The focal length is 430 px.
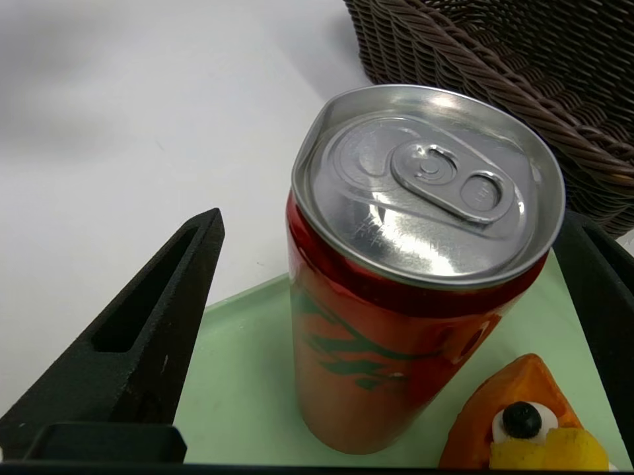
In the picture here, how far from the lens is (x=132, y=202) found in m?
0.276

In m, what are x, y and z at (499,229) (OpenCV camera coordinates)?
(0.034, -0.002, 0.077)

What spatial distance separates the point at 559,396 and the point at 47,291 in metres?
0.255

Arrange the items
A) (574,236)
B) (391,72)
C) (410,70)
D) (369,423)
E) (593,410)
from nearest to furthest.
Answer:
(574,236) < (369,423) < (593,410) < (410,70) < (391,72)

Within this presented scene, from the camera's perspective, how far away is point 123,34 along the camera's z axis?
39.6 cm

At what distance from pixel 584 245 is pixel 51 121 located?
1.153ft

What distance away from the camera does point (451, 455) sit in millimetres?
164

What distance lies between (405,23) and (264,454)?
9.15 inches

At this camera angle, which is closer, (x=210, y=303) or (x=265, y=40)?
(x=210, y=303)

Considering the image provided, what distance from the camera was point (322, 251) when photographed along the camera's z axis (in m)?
0.080

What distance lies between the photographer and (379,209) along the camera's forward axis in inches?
3.11

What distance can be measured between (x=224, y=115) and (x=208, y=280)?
9.68 inches

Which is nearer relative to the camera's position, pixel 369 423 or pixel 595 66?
pixel 369 423

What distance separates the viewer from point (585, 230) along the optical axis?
0.101m

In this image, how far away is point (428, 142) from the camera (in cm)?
8.8

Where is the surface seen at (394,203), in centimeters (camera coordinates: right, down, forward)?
(1.5, -0.6, 8.0)

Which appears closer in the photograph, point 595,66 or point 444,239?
point 444,239

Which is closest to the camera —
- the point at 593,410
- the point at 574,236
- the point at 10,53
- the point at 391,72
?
the point at 574,236

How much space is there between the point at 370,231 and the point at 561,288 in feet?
0.681

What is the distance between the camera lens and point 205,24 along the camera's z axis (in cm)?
41.0

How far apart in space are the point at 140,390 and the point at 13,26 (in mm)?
456

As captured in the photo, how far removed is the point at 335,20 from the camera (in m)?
0.417

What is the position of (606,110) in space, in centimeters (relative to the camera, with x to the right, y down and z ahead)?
(22.5, -9.9, 31.6)
